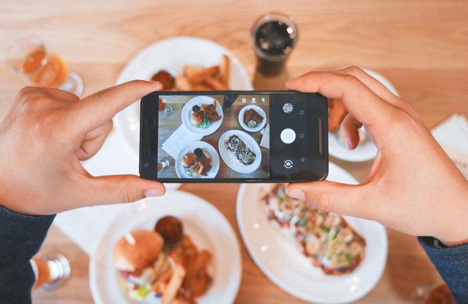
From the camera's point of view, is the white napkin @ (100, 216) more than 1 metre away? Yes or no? No.
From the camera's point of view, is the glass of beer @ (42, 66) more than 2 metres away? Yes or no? No.
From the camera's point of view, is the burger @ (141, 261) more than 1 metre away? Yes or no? No.
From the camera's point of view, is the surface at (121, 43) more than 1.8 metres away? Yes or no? No.
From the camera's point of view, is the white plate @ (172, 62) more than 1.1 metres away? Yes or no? No.
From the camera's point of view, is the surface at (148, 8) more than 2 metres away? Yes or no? No.
